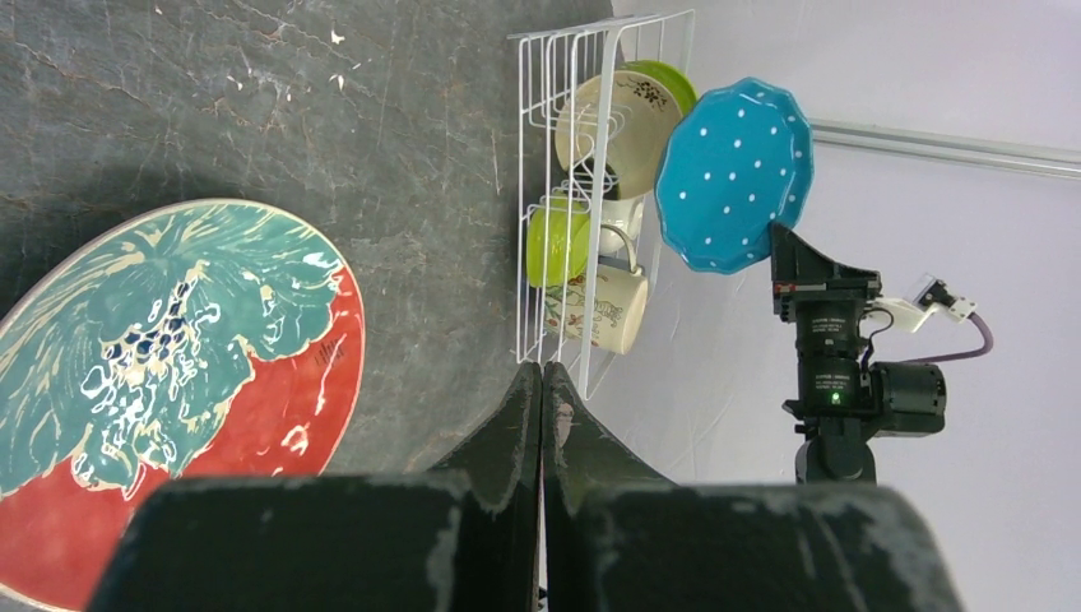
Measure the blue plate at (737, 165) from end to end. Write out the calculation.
Physical span ≈ 19.5 cm
Edge pixels: (703, 270), (765, 83)
Span in pixels = sqrt((765 - 703)^2 + (270 - 83)^2) = 197 px
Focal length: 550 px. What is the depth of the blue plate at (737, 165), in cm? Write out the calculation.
Depth = focal length * physical span / span in pixels = 550 * 19.5 / 197 = 54.4 cm
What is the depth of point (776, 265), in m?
0.577
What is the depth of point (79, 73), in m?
0.221
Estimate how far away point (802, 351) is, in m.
0.552
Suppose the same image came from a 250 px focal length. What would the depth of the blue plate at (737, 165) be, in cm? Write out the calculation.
Depth = focal length * physical span / span in pixels = 250 * 19.5 / 197 = 24.7 cm
